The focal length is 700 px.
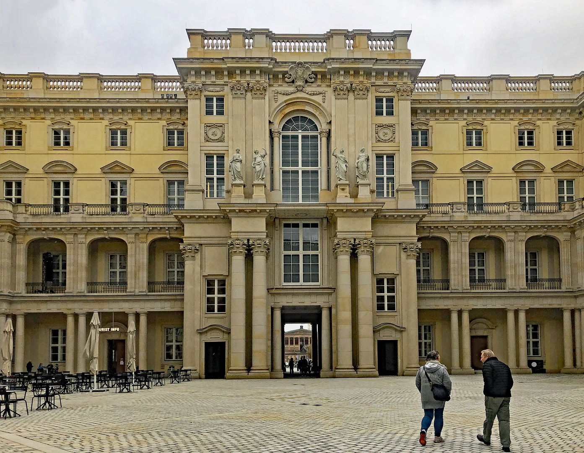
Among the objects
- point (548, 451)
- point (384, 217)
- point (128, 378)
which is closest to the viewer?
point (548, 451)

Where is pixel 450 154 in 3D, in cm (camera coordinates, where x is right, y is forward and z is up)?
(1244, 5488, 565)

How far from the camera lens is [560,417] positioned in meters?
21.2

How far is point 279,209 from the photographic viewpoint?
150 ft

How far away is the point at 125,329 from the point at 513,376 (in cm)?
2767

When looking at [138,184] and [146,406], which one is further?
[138,184]

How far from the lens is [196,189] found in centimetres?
4697

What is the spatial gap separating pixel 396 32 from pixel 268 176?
1355 centimetres

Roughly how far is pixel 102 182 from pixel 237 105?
535 inches

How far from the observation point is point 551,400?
27047mm

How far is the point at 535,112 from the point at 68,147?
36429 mm

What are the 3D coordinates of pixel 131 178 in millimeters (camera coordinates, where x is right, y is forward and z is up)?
(-12397, 54094, 3683)

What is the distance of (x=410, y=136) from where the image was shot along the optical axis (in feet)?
158

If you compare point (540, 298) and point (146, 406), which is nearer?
point (146, 406)

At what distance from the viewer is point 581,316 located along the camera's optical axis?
49656 mm

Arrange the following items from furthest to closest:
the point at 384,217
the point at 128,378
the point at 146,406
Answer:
1. the point at 384,217
2. the point at 128,378
3. the point at 146,406

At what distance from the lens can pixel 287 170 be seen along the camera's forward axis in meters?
48.0

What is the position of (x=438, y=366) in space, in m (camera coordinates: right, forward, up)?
(3.27, 15.59, -3.13)

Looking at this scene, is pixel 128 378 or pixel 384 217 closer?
pixel 128 378

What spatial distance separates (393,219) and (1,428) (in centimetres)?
3192

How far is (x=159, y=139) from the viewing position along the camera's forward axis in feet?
178

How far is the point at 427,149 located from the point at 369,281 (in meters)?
14.7

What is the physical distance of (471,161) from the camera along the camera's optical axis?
54969 mm
